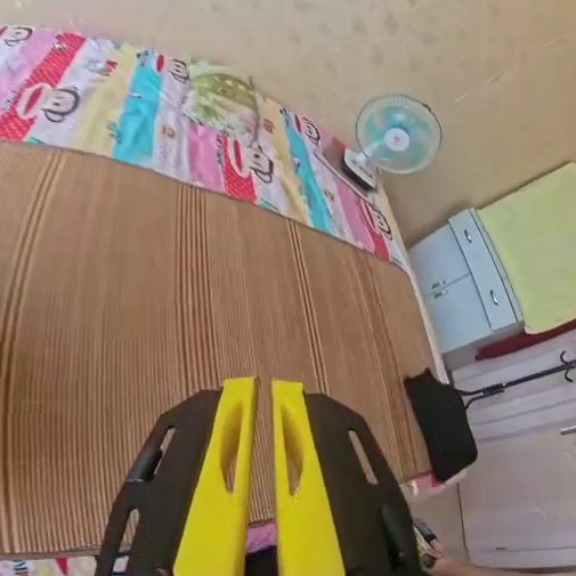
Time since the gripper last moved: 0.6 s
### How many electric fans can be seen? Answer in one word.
One

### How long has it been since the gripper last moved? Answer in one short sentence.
It has been 0.6 s since the gripper last moved.

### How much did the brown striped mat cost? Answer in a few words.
Can't tell from the photo

### How far away does the grey cabinet seen at (463, 282) sit from the point where this was shot?
217 centimetres

### The woven brown bamboo mat seen at (151, 319) is how far from the camera?
58 centimetres

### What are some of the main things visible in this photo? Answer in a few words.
Brown mat, colourful sheet, fan, pale cabinet, black cloth

